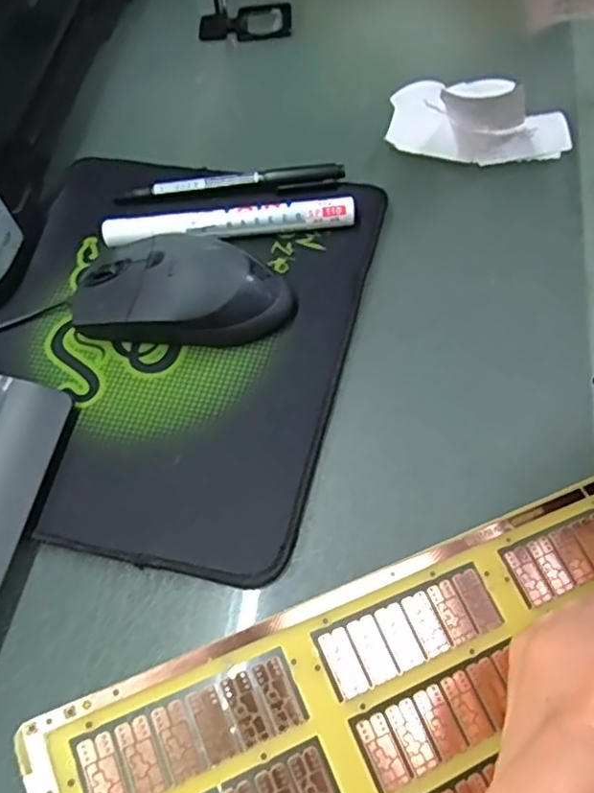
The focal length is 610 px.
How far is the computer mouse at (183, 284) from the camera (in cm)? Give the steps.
Opposite edges: (76, 285), (295, 297)
Actual size ~ 11.3 cm
Size in the image = sqrt((295 - 76)**2 + (297 - 285)**2) = 219 px
Depth = focal length * actual size / size in the image = 610 * 11.3 / 219 = 31.5 cm
